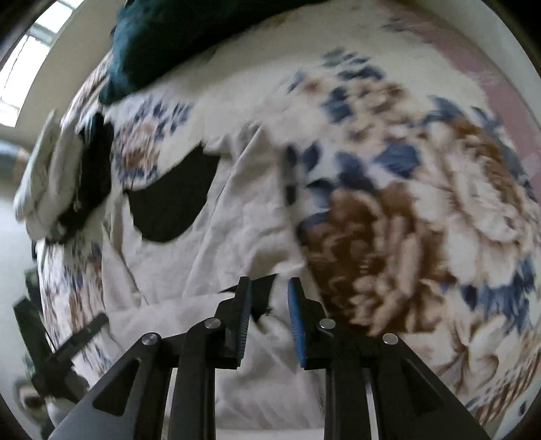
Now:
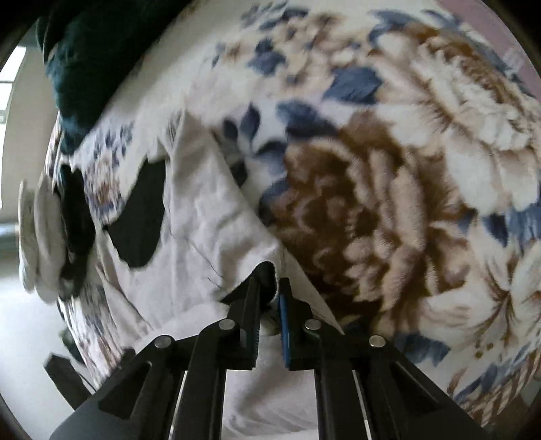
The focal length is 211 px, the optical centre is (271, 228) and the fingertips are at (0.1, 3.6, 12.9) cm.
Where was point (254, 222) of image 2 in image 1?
[293, 240]
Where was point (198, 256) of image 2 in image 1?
[230, 252]
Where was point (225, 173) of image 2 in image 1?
[281, 192]
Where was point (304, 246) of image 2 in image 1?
[324, 270]
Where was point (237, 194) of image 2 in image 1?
[286, 214]
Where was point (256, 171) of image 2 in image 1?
[303, 198]
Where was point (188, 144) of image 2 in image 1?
[256, 155]
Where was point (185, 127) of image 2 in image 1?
[259, 139]
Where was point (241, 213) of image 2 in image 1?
[284, 229]
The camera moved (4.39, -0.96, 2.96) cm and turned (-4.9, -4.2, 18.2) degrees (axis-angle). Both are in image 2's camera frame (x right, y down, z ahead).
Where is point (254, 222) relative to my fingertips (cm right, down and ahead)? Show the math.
In image 1: (293, 240)
Lens distortion: small
With the camera's turn undone = (293, 240) rotated by (4.9, 4.2, -18.2) degrees = (308, 212)
Parallax in x = 308 − 254 = 54 px
Pixels from centre = 308 − 271 = 37 px
Depth = (focal length × move right − pixels from centre × move ahead) ÷ parallax = (211 × 4.39 − 37 × 2.96) ÷ 54 = (926.29 − 109.52) ÷ 54 = 816.77 ÷ 54 = 15.1 cm
Right of the camera = (x − centre x) × depth ÷ focal length = (254 − 271) × 15.1 ÷ 211 = -1.2 cm
Down from the camera = (y − centre y) × depth ÷ focal length = (222 − 228) × 15.1 ÷ 211 = -0.4 cm
From the fingertips = (right, down, depth) − fingertips = (-1.2, -0.4, 15.1) − (0.1, 3.6, 12.9) = (-1.3, -4.0, 2.2) cm
Between the fingers? no
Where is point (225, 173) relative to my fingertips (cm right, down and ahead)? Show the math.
In image 1: (281, 192)
Lens distortion: small
With the camera's turn undone = (281, 192) rotated by (4.9, 4.2, -18.2) degrees = (282, 169)
Parallax in x = 282 − 225 = 57 px
Pixels from centre = 282 − 271 = 11 px
Depth = (focal length × move right − pixels from centre × move ahead) ÷ parallax = (211 × 4.39 − 11 × 2.96) ÷ 57 = (926.29 − 32.56) ÷ 57 = 893.73 ÷ 57 = 15.7 cm
Right of the camera ≈ -3.5 cm
Down from the camera ≈ -4.3 cm
From the fingertips = (right, down, depth) − fingertips = (-3.5, -4.3, 15.7) − (0.1, 3.6, 12.9) = (-3.6, -7.9, 2.8) cm
Between the fingers? no
